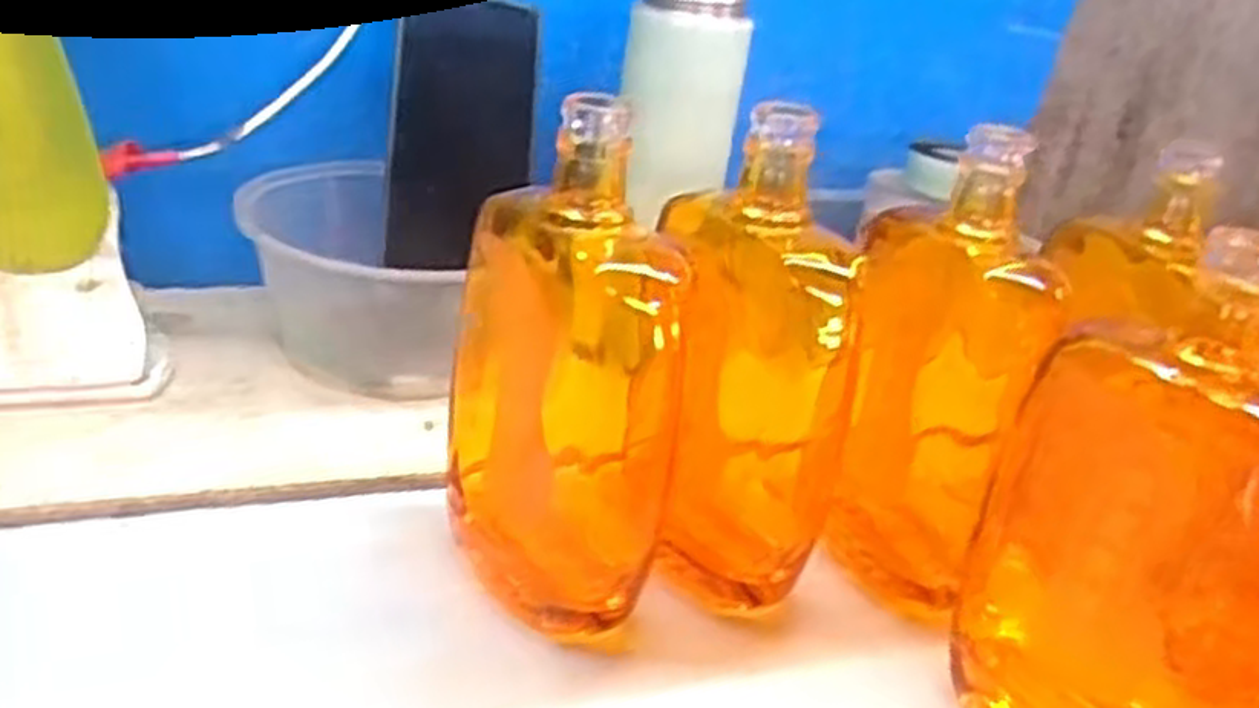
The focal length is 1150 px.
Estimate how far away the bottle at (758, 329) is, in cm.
46.0
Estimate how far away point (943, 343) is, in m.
0.455
